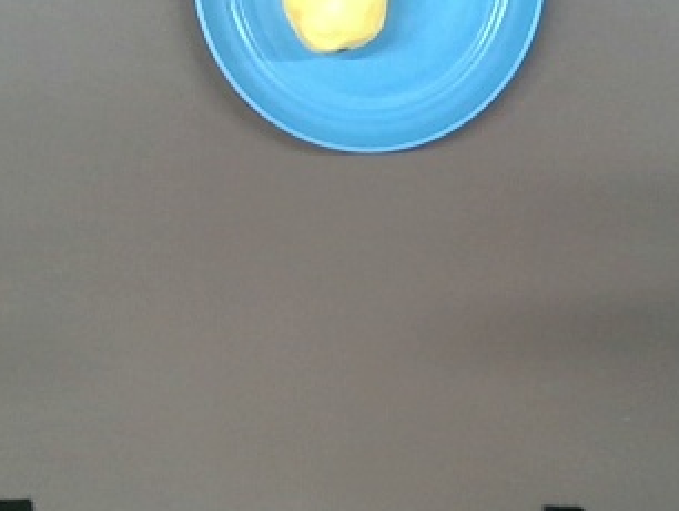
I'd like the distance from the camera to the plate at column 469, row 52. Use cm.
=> 50.4
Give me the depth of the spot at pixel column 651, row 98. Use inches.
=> 20.4
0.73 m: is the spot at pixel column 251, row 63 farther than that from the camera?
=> No.
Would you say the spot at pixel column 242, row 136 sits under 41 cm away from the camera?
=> No.
